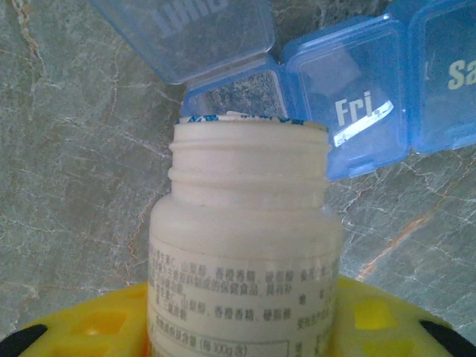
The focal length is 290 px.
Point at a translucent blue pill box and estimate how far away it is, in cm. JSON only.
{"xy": [442, 26], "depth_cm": 6.5}
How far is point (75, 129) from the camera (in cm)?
10.4
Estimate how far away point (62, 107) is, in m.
0.10
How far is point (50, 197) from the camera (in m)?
0.12
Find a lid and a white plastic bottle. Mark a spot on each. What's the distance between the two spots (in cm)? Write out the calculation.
Lid: at (346, 67), depth ≈ 7.1 cm
White plastic bottle: at (247, 239), depth ≈ 5.8 cm
Gap in the image plane ≈ 4.7 cm
Depth gap = 7.1 - 5.8 = 1.3 cm
Distance = √(gap in the image plane² + depth gap²) = √(4.7² + 1.3²) = 4.9 cm
